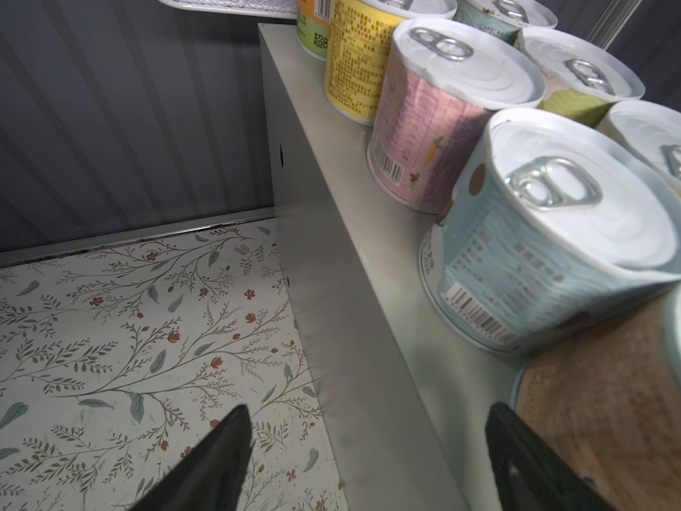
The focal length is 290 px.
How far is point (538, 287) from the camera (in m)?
0.089
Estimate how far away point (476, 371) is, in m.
0.118
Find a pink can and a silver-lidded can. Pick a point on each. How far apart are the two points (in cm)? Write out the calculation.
Pink can: pixel (458, 75), depth ~ 12.5 cm
Silver-lidded can: pixel (562, 228), depth ~ 8.2 cm
Gap in the image plane ~ 6.8 cm
Depth gap = 12.5 - 8.2 = 4.3 cm
Distance = sqrt(gap in the image plane**2 + depth gap**2) = sqrt(6.8**2 + 4.3**2) = 8.0 cm
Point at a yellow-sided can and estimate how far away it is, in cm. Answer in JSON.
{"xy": [364, 24], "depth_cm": 15.3}
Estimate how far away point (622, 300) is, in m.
0.085
